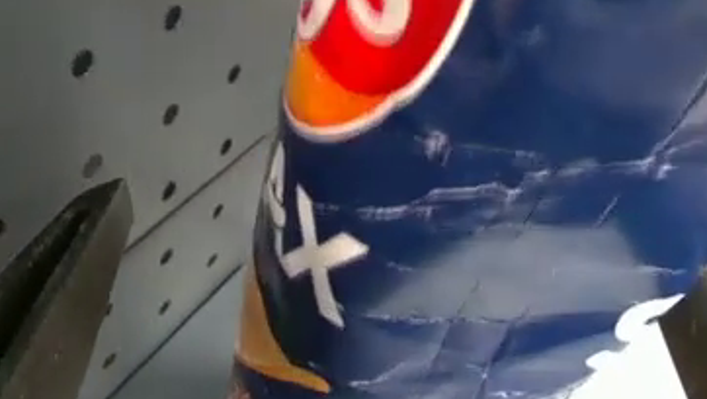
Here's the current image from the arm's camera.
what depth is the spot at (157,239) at 16.8 cm
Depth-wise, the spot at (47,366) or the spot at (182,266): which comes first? the spot at (47,366)
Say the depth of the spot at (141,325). 18.2 cm
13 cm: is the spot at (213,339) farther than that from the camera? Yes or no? yes
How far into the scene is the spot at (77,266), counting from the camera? 9.5 cm
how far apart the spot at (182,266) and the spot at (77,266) 9.5 cm
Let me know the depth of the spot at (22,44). 10.2 cm
